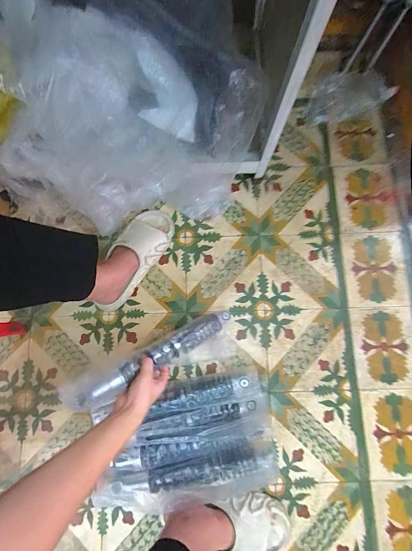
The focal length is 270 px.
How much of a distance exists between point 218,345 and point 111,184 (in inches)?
17.48

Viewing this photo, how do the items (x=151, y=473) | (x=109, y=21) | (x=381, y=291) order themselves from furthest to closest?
(x=381, y=291) > (x=151, y=473) > (x=109, y=21)

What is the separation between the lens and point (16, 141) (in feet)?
1.875

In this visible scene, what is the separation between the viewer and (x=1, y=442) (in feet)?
2.125

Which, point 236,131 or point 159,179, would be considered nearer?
point 236,131

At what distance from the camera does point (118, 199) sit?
0.645 meters

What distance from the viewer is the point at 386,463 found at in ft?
2.089

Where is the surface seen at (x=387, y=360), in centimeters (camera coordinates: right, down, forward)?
(44.9, 20.9, 66.9)

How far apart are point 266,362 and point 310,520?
350mm

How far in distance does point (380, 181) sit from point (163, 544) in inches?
37.27

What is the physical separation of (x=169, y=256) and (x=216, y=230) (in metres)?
0.148

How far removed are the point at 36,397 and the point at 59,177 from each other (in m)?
0.530

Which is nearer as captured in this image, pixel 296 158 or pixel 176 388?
pixel 176 388

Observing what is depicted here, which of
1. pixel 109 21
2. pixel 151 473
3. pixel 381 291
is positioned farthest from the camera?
pixel 381 291

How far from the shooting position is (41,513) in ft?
0.953

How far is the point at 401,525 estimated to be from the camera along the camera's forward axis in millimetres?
616

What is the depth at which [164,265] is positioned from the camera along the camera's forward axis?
2.347 feet

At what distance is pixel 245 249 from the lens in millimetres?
720

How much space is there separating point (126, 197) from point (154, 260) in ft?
0.554

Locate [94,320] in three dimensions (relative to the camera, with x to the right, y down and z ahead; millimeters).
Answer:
(-287, 114, 694)

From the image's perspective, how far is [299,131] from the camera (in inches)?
30.04

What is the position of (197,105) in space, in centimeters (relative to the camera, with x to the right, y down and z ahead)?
(-1.7, -33.4, 52.0)

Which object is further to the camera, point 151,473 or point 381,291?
point 381,291
